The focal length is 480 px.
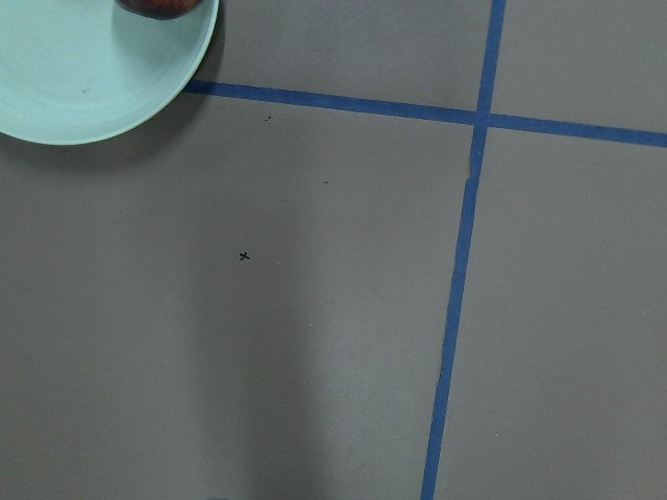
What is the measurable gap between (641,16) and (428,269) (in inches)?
9.56

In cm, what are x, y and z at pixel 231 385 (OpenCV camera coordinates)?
(-8.2, 10.9, 38.3)

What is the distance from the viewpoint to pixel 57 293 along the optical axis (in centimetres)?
38.1

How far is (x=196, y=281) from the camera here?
37.7cm

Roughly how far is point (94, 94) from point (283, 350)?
243mm

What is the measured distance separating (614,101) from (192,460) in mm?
429

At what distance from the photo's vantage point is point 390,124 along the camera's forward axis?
36.4cm

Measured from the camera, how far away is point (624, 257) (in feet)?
1.199

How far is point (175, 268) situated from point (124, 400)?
0.380ft

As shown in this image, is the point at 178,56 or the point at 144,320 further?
the point at 144,320

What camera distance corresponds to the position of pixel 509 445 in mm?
379

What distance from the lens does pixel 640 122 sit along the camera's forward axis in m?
0.358

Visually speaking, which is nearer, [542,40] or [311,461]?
[542,40]

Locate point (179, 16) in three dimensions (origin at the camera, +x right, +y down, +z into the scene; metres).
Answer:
(-0.108, -0.162, 0.335)

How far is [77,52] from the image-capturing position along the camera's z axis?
0.361 metres

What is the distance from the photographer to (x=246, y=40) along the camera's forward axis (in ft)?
1.187

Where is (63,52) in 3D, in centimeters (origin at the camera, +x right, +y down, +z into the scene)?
(-20.4, -14.7, 36.1)

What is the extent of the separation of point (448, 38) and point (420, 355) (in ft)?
0.793

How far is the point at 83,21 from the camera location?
1.178ft

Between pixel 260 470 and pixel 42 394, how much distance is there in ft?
0.611
